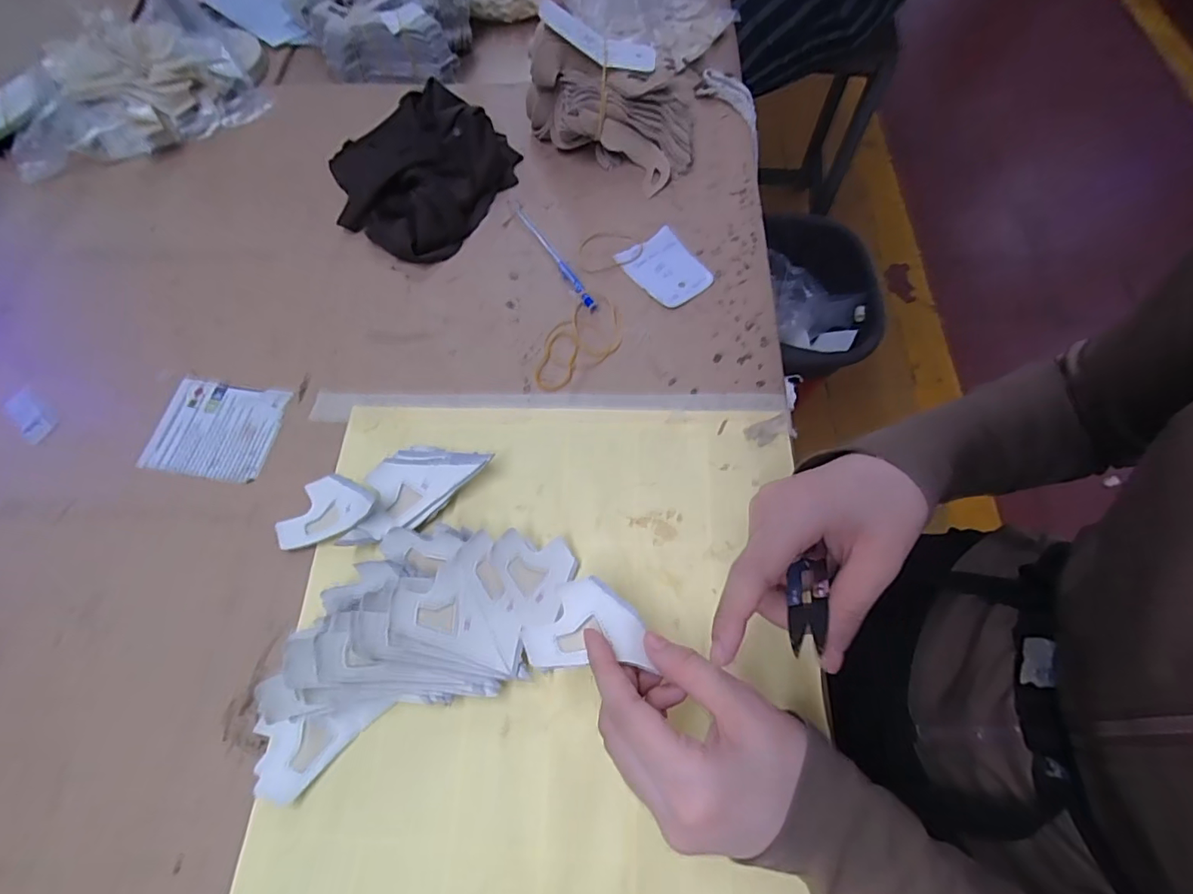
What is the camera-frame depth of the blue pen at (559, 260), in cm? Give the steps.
Edge pixels: (518, 206), (594, 310)
Real span across the line of sight ≈ 10.7 cm
Apparent span = sqrt((594 - 518)^2 + (310 - 206)^2) = 129 px
Focal length ≈ 530 px
Distance from the camera = focal length * real span / apparent span = 530 * 10.7 / 129 = 44.0 cm
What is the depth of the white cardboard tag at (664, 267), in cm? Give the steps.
Edge pixels: (635, 244), (688, 302)
Real span across the line of sight ≈ 6.4 cm
Apparent span = sqrt((688 - 635)^2 + (302 - 244)^2) = 79 px
Distance from the camera = focal length * real span / apparent span = 530 * 6.4 / 79 = 42.9 cm
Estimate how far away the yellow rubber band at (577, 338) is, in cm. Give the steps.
Edge pixels: (533, 376), (621, 315)
Real span across the line of sight ≈ 8.1 cm
Apparent span = sqrt((621 - 533)^2 + (376 - 315)^2) = 107 px
Distance from the camera = focal length * real span / apparent span = 530 * 8.1 / 107 = 40.1 cm
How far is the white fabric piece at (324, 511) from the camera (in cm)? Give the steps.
Edge pixels: (276, 535), (374, 493)
Real span across the line of sight ≈ 7.0 cm
Apparent span = sqrt((374 - 276)^2 + (535 - 493)^2) = 107 px
Distance from the camera = focal length * real span / apparent span = 530 * 7.0 / 107 = 34.7 cm
